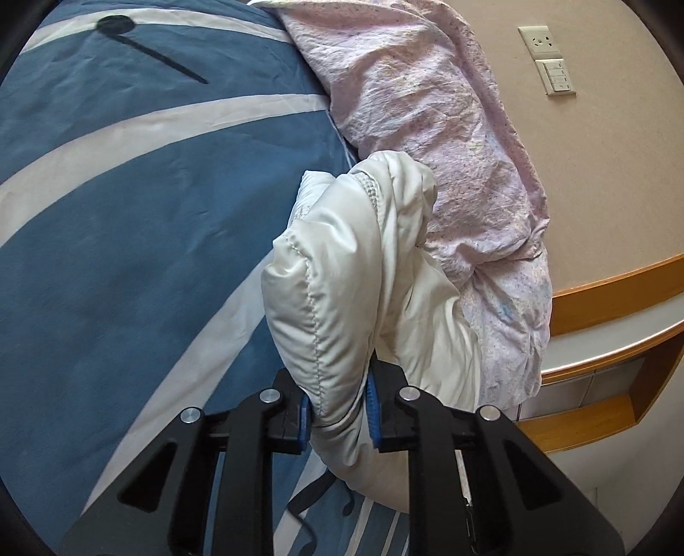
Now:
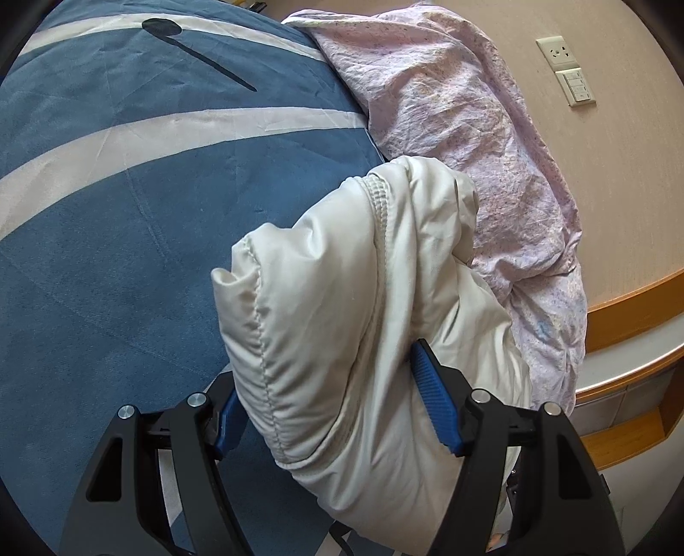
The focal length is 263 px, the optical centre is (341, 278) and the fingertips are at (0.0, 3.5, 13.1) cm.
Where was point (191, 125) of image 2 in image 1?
[137, 131]
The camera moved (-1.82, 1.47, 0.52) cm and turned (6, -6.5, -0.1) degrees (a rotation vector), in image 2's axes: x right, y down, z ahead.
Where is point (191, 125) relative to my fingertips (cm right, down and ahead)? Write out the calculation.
In image 1: (137, 131)
Lens distortion: too large to triangulate
Depth by eye ~ 11.2 cm
Right of the camera ~ -8.4 cm
Down from the camera ~ -8.6 cm
Offset = (right, down, depth) - fingertips = (-8.4, -8.6, 11.2) - (0.0, 3.5, 13.1) = (-8.4, -12.1, -1.9) cm
Between the fingers? no
